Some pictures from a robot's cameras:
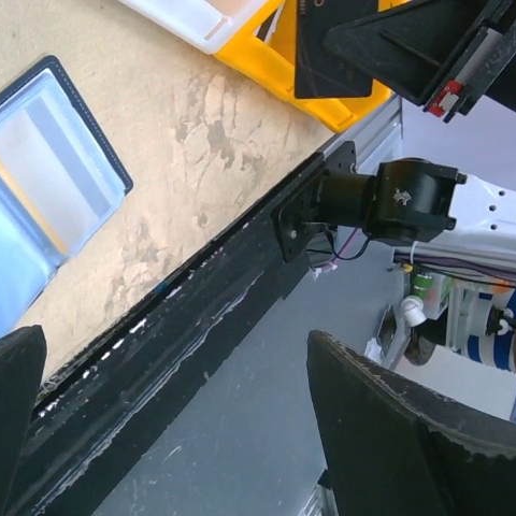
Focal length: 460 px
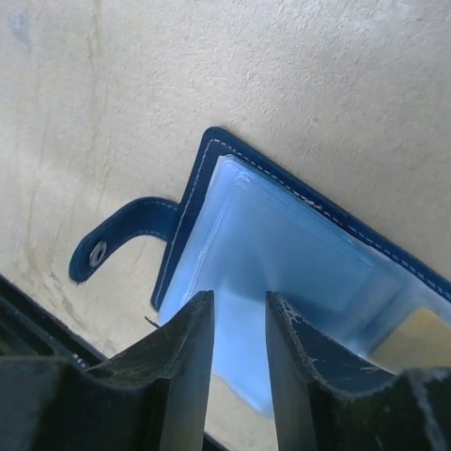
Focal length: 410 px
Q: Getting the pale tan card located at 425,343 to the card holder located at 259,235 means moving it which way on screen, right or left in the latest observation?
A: left
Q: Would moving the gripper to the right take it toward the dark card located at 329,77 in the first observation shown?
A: yes
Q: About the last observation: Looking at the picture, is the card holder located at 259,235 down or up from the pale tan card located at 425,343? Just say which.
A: up
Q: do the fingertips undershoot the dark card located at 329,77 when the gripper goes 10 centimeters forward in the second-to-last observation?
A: yes
